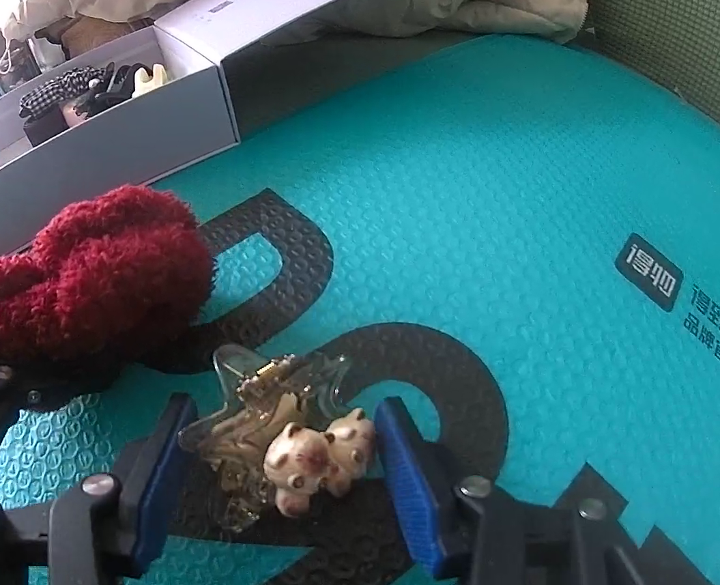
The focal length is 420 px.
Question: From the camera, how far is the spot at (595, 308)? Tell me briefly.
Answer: The range from the camera to the spot at (595, 308) is 16.5 centimeters.

